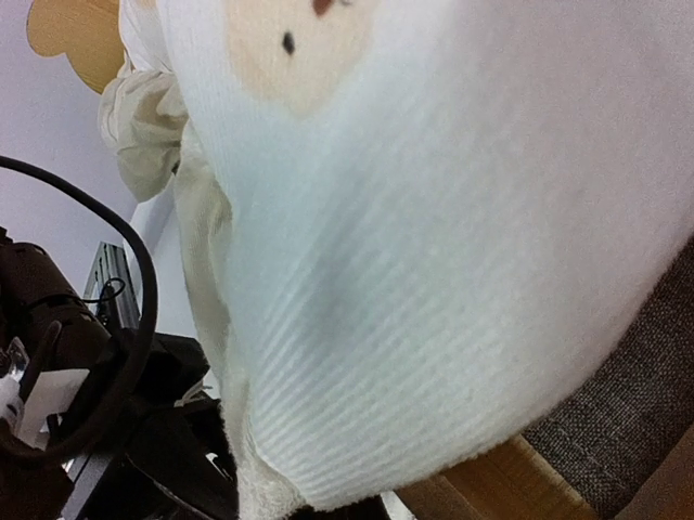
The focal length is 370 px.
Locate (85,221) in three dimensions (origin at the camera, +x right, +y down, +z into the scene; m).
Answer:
(-0.431, -0.067, 0.530)

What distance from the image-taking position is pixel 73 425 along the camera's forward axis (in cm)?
9.7

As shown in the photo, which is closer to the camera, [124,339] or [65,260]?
[124,339]

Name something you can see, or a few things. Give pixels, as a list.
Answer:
- plywood rail (511, 482)
- cushion (435, 249)

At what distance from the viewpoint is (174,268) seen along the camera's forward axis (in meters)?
0.376

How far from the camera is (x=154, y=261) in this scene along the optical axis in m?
0.421

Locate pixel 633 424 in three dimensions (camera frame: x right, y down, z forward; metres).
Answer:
(0.106, 0.059, 0.096)

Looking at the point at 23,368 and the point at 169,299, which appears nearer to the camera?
the point at 23,368

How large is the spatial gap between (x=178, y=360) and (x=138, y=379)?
34mm

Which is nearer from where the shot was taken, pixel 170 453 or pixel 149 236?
pixel 170 453

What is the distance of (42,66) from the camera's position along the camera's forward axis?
1.191 feet

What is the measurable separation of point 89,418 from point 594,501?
0.590 feet

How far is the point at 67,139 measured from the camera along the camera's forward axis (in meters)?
0.441

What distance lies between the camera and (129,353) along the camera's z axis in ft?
0.366

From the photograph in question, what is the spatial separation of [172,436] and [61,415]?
0.048m

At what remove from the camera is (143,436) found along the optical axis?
0.099m

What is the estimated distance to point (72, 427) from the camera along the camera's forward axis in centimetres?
9.7

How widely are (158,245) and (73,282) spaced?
0.303 metres
